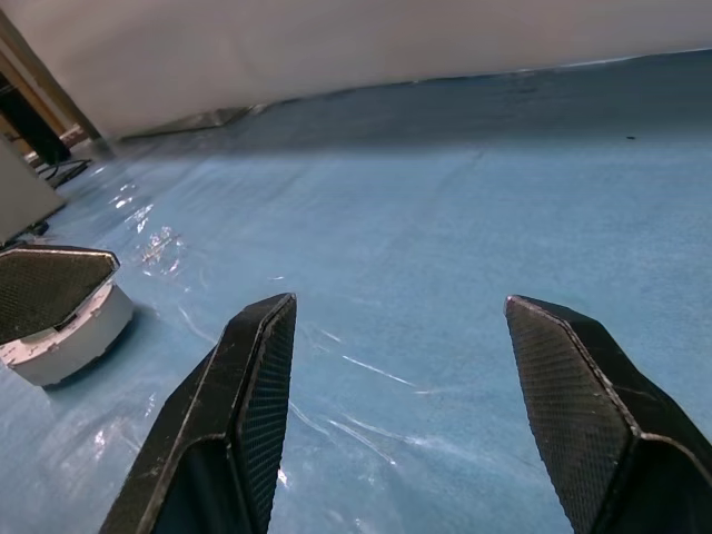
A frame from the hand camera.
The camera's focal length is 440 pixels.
- z offset pixel column 47, row 255 from pixel column 589, row 354 (mm): 55
- range to pixel column 401, row 381 (mm): 207
- real distance pixel column 545, row 353 to pixel column 401, row 381 (mm): 129
- point-to-point distance pixel column 47, row 255–pixel column 304, row 198 (mm): 301
- pixel column 304, row 198 behind pixel column 22, row 427 (depth) (mm): 120
- camera depth of pixel column 545, row 353 (mm): 83
